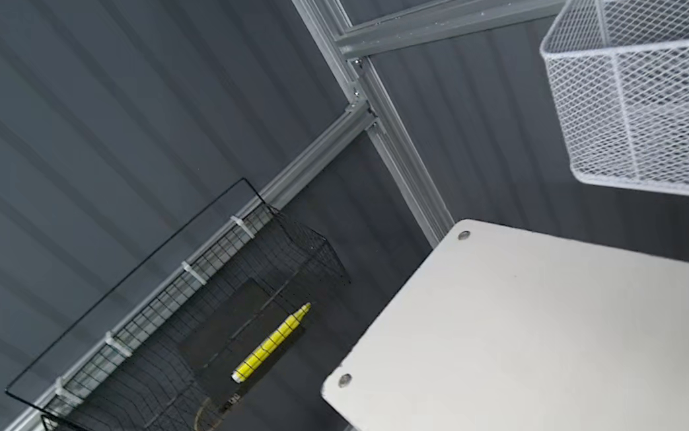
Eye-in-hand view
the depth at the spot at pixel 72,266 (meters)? 0.595
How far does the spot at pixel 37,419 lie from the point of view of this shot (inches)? 22.6
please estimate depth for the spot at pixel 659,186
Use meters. 0.293
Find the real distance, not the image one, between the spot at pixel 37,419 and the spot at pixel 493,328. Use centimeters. 56.8
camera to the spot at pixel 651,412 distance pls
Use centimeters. 19.7
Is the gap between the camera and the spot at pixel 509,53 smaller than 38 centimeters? No
